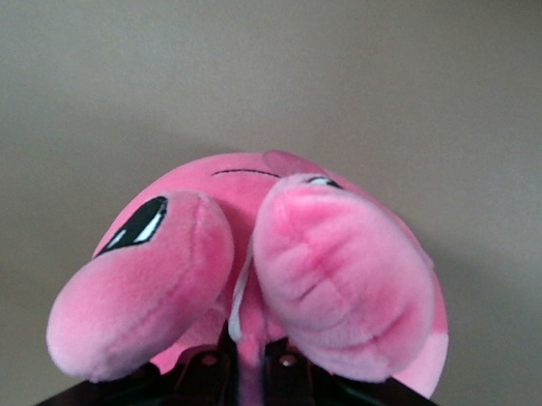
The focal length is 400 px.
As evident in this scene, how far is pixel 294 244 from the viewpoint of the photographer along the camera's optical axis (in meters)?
0.109

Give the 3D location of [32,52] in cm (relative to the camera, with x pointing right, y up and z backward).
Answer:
(-16.9, 10.7, -28.5)

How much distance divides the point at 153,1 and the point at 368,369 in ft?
0.881

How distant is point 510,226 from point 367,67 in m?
0.140

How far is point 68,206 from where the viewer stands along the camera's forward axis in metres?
0.294

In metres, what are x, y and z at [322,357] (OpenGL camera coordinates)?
(0.013, -0.039, -0.103)

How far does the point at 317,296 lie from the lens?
0.334 feet

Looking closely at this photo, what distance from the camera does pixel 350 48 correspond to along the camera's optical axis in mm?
257

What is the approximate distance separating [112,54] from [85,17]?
32mm

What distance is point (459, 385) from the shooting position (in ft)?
0.890

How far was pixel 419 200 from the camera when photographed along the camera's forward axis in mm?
262

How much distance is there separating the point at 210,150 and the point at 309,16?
11.1cm

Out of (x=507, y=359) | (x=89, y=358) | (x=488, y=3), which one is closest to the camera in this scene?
(x=89, y=358)

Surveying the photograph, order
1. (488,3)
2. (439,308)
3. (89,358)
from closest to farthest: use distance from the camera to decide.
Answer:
(89,358) → (439,308) → (488,3)

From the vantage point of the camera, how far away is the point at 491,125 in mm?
251

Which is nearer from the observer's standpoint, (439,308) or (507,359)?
(439,308)

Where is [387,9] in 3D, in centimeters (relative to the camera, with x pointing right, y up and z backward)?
(7.5, 12.6, -25.1)

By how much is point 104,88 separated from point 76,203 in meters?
0.084

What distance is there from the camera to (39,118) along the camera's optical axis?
0.949 feet

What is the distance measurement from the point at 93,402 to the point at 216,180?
84mm

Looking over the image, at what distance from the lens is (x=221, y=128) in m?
0.273

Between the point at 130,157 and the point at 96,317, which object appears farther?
the point at 130,157

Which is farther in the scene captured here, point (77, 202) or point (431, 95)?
point (77, 202)
